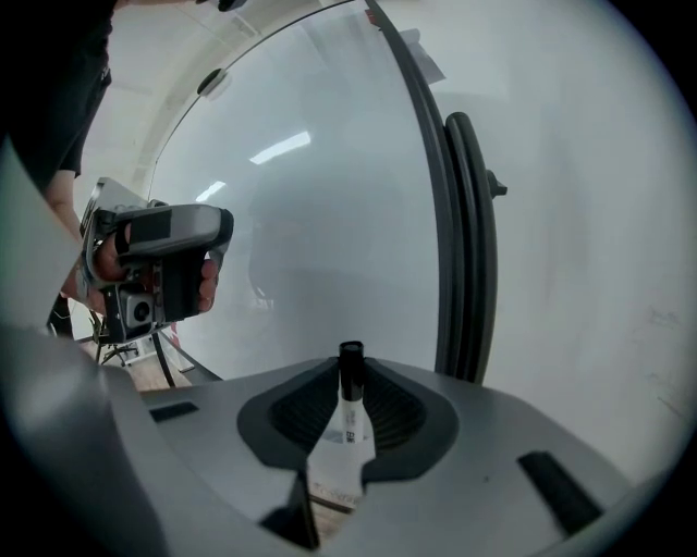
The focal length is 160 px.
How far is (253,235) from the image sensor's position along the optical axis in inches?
7.32

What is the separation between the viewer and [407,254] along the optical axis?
12.9 cm

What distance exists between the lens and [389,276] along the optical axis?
0.136 meters

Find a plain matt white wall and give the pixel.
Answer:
[588,217]

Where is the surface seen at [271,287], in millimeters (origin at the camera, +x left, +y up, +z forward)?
(91, -13, 181)

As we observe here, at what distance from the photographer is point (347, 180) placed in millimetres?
140

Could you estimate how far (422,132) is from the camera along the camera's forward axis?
0.358 ft

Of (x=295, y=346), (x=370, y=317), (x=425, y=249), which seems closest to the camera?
(x=425, y=249)

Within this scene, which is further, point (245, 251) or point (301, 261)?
point (245, 251)

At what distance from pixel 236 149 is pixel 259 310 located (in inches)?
10.03

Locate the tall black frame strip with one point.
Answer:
(456,239)

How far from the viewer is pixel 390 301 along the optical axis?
5.43 inches

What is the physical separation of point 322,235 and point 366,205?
0.049m

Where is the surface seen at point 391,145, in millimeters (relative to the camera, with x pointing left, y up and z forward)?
(-38, 119, 123)

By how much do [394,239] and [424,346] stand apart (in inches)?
3.76

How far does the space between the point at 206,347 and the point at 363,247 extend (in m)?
0.390

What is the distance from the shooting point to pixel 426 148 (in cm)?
10.8

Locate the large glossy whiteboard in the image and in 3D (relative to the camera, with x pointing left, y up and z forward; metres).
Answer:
(293, 207), at (0.060, 0.074, 0.162)

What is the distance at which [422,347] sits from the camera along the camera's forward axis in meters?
0.131
